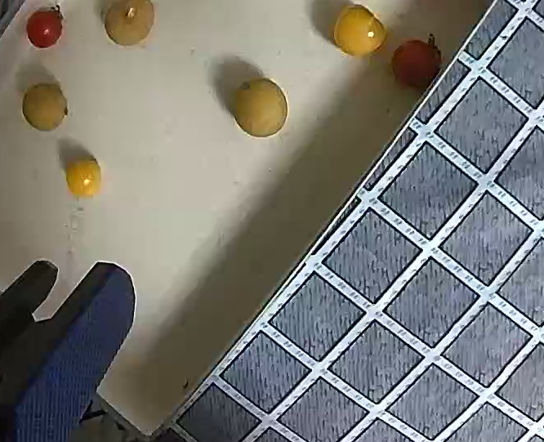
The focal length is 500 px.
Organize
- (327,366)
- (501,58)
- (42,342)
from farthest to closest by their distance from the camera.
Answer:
(327,366) > (501,58) > (42,342)

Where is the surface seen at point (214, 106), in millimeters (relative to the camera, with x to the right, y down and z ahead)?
(-30, -57, 250)

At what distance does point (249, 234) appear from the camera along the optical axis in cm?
25.2

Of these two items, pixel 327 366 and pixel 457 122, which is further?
pixel 327 366

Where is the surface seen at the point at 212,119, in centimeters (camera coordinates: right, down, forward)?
(-3.1, -5.0, 25.0)

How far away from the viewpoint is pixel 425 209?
0.237 metres

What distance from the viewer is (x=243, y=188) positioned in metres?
0.251

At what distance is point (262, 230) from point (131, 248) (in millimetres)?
74

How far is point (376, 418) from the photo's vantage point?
9.98 inches

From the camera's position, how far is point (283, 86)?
9.56 inches

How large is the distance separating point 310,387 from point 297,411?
0.017m

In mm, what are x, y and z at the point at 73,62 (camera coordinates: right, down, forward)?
(-116, -85, 263)

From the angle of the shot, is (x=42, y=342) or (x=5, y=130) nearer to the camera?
(x=42, y=342)

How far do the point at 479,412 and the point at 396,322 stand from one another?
0.233ft

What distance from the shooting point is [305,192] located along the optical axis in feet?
0.805

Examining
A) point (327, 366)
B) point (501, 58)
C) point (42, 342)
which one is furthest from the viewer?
point (327, 366)

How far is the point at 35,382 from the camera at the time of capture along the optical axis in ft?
0.250

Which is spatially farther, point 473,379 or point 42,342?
point 473,379

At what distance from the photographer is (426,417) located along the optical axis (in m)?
0.248

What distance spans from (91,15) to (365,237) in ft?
0.641

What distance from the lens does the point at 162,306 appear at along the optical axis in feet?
0.869

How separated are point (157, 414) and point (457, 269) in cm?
18.4

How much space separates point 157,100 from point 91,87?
4.3 centimetres
